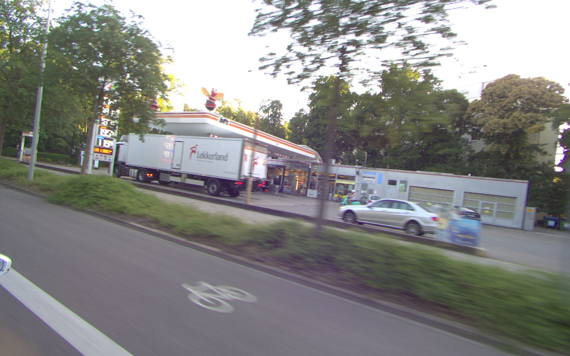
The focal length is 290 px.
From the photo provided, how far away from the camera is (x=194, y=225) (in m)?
6.86

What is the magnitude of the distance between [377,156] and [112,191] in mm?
50945

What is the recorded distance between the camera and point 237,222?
7.70 metres

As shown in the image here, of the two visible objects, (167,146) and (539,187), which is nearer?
(167,146)

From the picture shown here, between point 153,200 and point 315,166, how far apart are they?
91.6 feet

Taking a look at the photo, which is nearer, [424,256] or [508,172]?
[424,256]

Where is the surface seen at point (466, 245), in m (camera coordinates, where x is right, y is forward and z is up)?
(5.58, 9.07, -1.77)

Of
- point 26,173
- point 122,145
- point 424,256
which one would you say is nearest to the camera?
point 424,256

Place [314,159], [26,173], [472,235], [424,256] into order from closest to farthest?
[424,256]
[472,235]
[26,173]
[314,159]

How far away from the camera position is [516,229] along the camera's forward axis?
25495 millimetres

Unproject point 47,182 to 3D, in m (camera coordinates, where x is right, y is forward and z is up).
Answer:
(-9.63, 11.80, 0.15)

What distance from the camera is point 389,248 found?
5.02 metres

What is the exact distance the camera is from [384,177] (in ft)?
104

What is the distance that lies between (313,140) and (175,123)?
31199 mm

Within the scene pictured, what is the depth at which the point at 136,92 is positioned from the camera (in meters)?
11.3

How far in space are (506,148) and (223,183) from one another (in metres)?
36.7

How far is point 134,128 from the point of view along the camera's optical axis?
12251 mm

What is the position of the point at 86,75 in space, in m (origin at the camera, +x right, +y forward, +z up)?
(-6.65, 9.74, 3.54)

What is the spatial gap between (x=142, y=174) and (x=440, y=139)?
42.2m

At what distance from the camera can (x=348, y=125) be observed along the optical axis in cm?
761

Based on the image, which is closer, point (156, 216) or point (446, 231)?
point (156, 216)

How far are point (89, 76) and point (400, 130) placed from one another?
10.2m

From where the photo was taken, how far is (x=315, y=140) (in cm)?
4970
